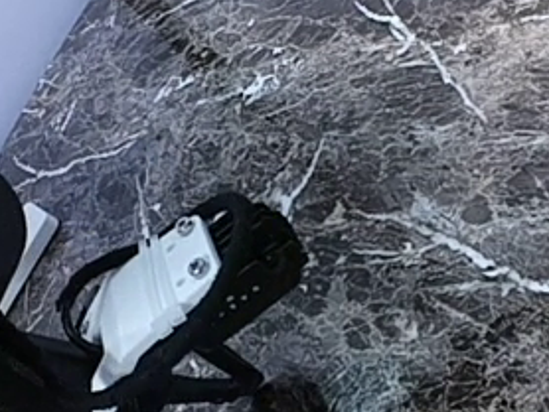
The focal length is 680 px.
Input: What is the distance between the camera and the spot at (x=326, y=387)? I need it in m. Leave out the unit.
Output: 0.321
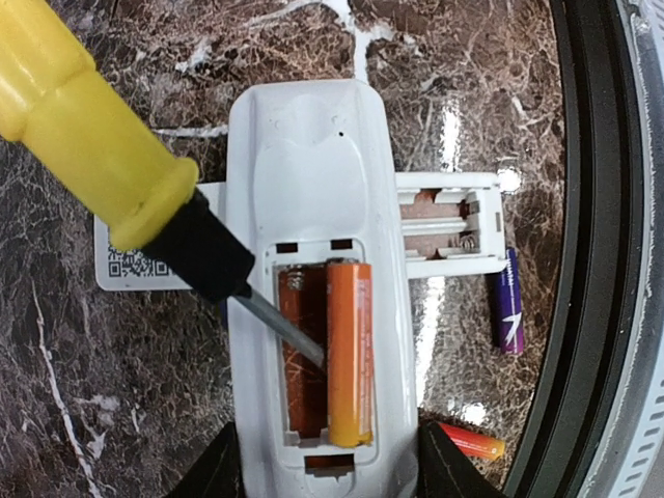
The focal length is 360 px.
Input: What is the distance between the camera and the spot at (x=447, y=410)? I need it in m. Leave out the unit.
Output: 0.133
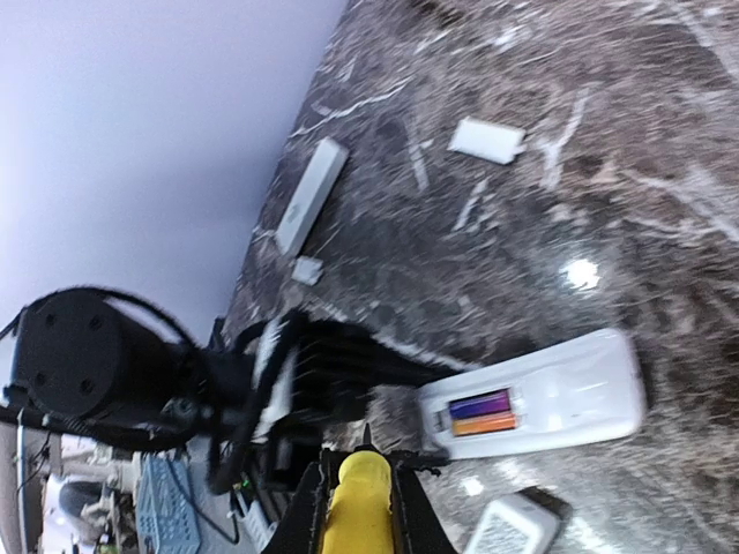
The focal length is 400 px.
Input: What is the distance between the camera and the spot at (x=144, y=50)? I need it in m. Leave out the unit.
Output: 0.479
